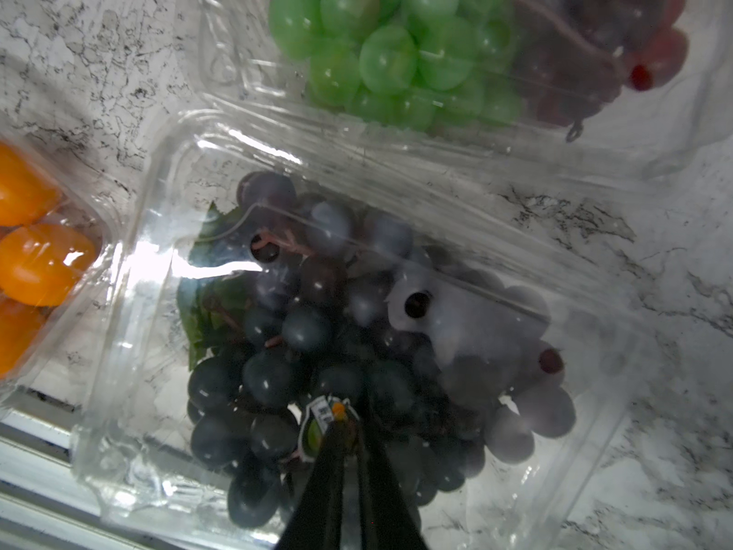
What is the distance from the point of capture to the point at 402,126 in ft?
0.378

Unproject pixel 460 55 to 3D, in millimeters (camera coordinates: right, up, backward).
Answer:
(29, 64, -96)

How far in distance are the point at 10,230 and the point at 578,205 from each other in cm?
27.1

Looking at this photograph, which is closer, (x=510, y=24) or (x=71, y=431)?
(x=510, y=24)

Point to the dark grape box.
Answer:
(352, 309)

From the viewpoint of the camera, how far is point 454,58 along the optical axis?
9.6 cm

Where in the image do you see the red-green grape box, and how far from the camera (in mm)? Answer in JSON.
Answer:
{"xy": [399, 58], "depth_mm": 94}

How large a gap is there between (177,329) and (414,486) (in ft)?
0.465

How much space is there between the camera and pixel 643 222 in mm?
182

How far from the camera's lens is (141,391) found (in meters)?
0.162

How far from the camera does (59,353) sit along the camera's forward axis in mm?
151

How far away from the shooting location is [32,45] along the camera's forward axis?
0.130 metres

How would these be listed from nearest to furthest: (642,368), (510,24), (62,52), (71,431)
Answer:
(510,24) → (62,52) → (71,431) → (642,368)

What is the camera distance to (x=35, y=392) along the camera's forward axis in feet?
0.504

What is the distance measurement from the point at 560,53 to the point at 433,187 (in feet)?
0.237

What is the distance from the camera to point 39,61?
132mm

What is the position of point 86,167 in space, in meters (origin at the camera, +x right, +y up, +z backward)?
(-0.135, 0.048, -0.141)

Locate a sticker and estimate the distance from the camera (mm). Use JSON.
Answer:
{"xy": [322, 422], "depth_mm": 91}

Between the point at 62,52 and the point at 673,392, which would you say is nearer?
the point at 62,52
